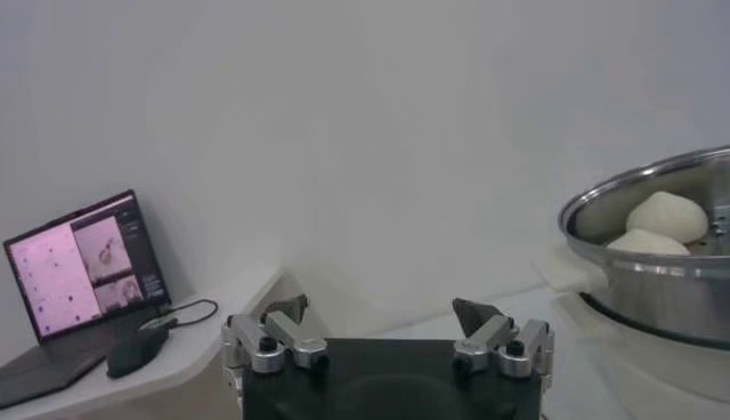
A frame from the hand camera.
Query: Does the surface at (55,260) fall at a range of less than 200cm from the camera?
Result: yep
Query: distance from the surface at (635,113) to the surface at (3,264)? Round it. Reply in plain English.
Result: About 133cm, straight-line.
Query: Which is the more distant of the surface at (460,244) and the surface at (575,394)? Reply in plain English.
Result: the surface at (460,244)
